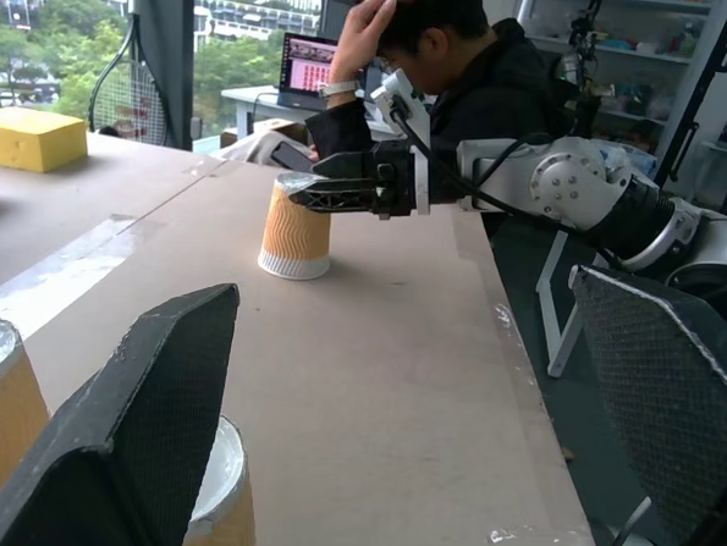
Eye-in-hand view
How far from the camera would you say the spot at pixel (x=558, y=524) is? Looking through the camera, the spot at pixel (x=558, y=524) is about 254 millimetres away.
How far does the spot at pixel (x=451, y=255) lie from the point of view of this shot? The range from the camera to the spot at pixel (x=451, y=255) is 550 millimetres.
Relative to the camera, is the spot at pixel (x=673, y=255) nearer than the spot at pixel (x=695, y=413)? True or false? false
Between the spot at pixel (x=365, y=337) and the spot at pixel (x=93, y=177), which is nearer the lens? Of the spot at pixel (x=93, y=177) and the spot at pixel (x=365, y=337), the lower depth value goes to the spot at pixel (x=365, y=337).
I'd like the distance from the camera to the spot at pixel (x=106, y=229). The spot at pixel (x=106, y=229) lies at roughly 470 millimetres from the camera.
